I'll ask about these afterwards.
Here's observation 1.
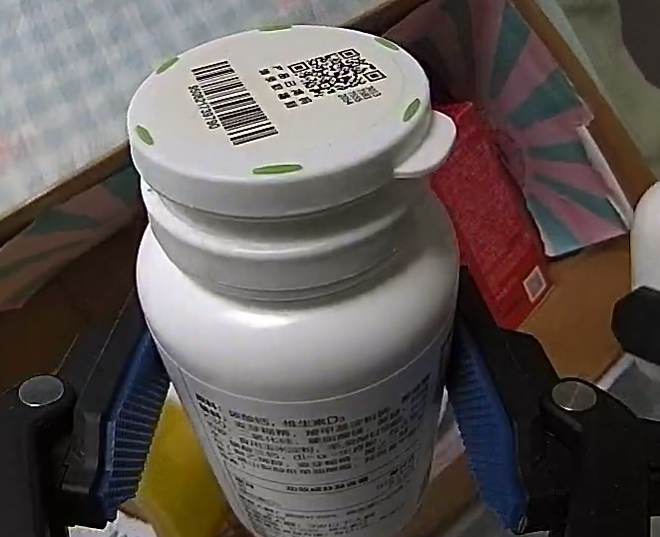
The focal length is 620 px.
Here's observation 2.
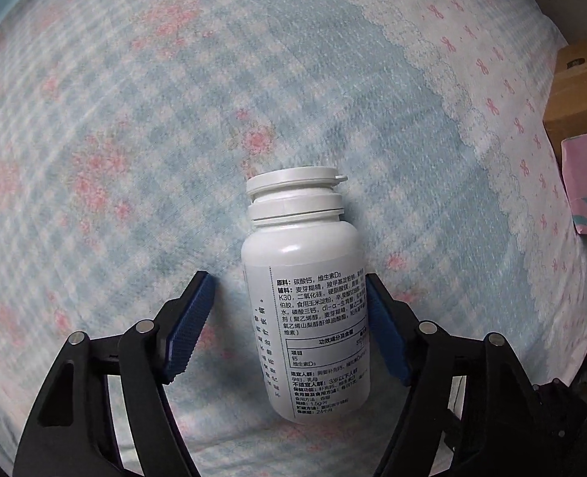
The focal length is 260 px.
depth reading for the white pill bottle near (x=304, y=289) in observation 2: 86 mm
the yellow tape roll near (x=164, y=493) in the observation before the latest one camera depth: 199 mm
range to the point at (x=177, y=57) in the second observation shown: 108 mm
